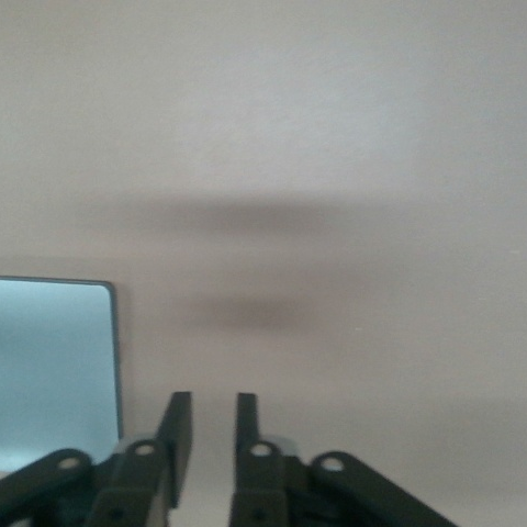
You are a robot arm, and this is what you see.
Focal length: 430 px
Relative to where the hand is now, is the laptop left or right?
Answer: left
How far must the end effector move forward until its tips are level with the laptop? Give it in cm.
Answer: 24.3cm
